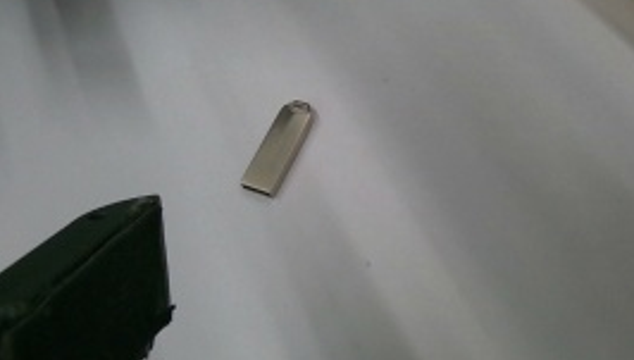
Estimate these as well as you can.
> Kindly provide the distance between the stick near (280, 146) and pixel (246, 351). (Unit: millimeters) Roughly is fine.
Approx. 70 mm
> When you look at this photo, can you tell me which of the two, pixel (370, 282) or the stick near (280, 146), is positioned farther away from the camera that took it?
The stick near (280, 146)
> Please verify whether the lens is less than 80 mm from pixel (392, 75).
No
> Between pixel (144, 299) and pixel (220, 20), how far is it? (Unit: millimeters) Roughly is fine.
Approx. 175 mm
